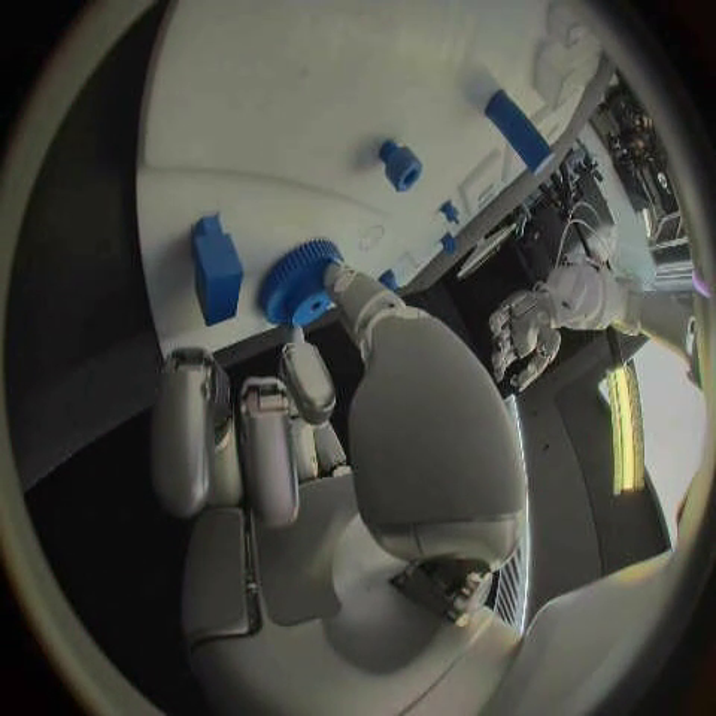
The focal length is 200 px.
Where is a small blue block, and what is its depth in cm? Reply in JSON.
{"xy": [215, 269], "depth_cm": 5.3}
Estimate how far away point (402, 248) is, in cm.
21.7
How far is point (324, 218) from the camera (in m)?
0.103
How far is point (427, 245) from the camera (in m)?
0.268
